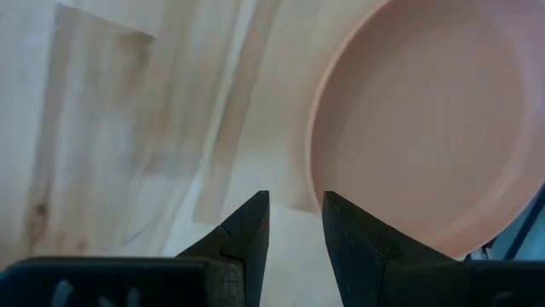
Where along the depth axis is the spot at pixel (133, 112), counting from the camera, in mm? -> About 150 mm.
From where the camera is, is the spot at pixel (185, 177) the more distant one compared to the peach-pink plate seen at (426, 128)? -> Nope.
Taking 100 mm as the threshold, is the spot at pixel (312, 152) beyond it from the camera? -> Yep.
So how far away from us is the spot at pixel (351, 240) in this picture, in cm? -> Approximately 7.7 cm.
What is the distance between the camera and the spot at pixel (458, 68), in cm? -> Maybe 18.7 cm.
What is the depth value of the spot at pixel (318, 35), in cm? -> Close to 16.0 cm.
